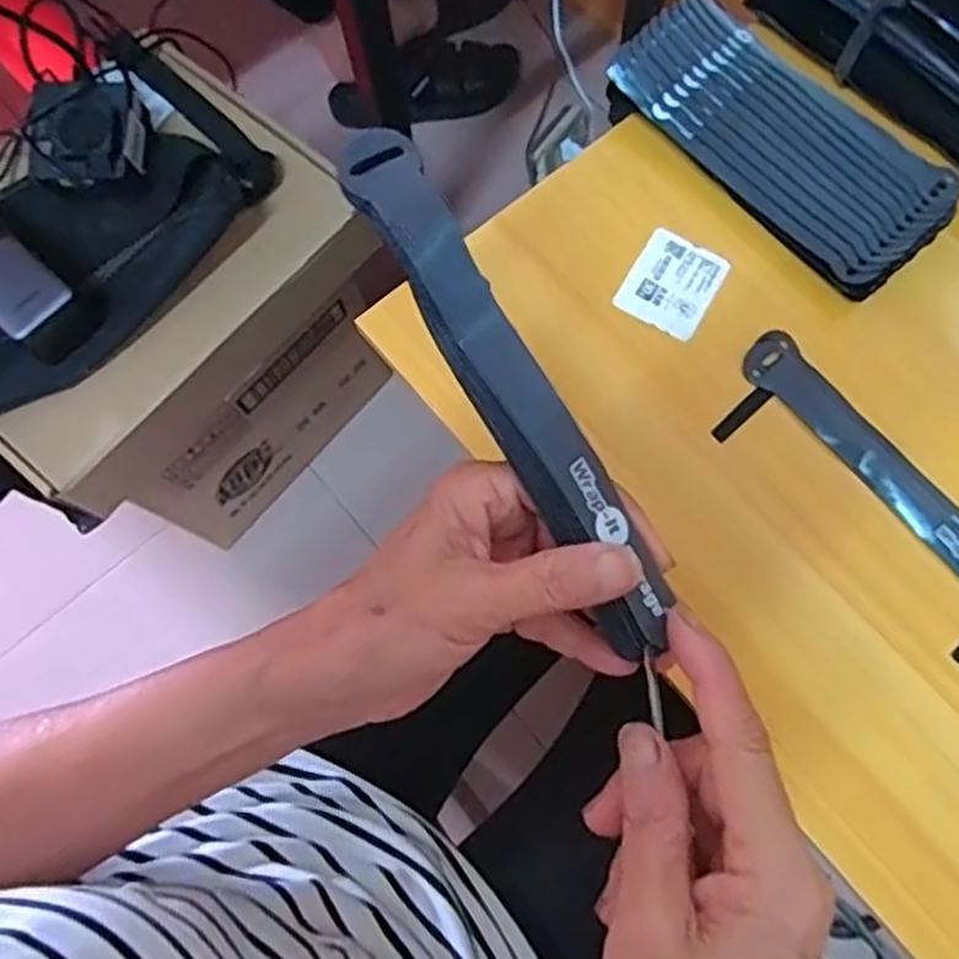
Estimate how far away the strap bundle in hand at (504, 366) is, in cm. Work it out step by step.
Edges: (359, 133), (663, 653)
Physical size ≈ 19.5 cm
Apparent size = √((663 − 359)² + (653 − 133)²) = 602 px
Focal length ≈ 830 px
Depth = focal length × physical size ÷ apparent size = 830 × 19.5 ÷ 602 = 26.9 cm
